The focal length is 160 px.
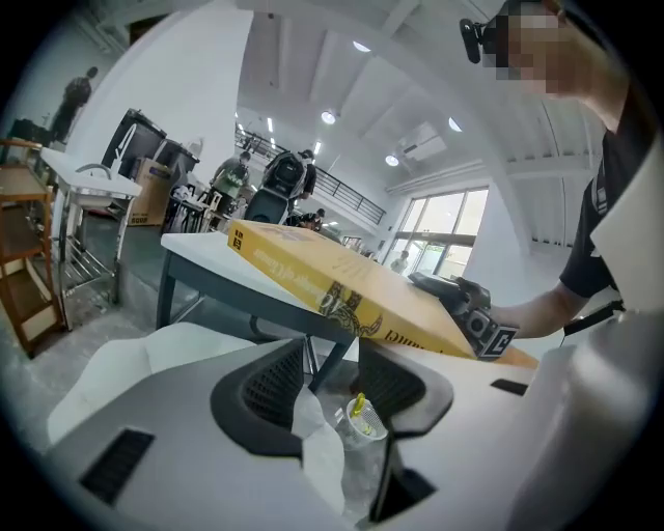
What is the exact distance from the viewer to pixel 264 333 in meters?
0.69

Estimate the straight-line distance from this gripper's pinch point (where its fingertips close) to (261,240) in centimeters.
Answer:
10.5

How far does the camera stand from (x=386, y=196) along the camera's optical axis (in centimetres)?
660.3

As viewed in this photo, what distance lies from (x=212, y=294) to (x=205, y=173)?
3.89 metres

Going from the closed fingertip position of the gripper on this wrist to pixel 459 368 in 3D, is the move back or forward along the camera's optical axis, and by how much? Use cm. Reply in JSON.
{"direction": "back", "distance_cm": 5.7}

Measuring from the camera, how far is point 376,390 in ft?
0.27

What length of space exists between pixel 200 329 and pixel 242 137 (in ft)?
23.84

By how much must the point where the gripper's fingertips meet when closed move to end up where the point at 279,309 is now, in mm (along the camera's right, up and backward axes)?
(-166, -100, -346)

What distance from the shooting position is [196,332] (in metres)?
0.40

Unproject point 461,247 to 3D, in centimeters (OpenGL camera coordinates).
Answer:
(358.4, 34.8, -358.0)

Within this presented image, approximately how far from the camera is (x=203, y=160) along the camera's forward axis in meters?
2.40

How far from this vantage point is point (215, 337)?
433 mm

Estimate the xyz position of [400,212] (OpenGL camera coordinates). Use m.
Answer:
(2.950, 2.026, -6.131)

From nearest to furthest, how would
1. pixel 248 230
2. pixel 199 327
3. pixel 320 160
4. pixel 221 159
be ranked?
pixel 248 230, pixel 199 327, pixel 221 159, pixel 320 160

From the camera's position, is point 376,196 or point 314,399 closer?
point 314,399

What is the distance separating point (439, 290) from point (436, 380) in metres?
0.18

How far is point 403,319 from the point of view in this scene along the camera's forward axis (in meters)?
0.09

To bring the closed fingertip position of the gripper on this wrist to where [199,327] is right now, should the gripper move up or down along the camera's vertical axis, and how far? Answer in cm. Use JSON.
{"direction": "down", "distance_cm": 17.9}

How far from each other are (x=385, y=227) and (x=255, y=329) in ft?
22.29

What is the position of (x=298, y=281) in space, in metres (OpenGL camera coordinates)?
(-0.027, -0.018, -0.126)

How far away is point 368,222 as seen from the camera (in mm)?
6718

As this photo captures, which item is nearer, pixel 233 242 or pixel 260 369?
pixel 260 369

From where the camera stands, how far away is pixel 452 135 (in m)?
2.97

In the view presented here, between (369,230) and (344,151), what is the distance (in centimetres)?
344.4

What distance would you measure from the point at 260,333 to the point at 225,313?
9.22 inches

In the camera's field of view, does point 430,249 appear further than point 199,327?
Yes

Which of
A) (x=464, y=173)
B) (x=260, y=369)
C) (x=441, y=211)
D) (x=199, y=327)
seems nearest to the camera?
(x=260, y=369)
